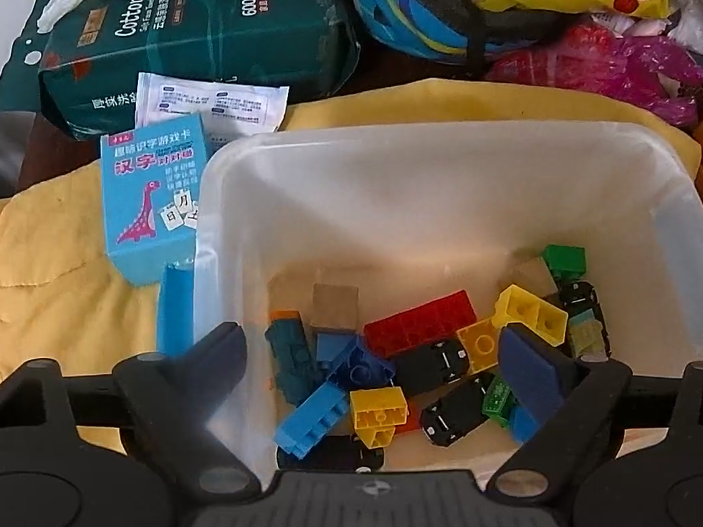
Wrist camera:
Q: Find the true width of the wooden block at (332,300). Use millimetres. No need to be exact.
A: 29
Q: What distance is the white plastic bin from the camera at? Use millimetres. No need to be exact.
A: 316
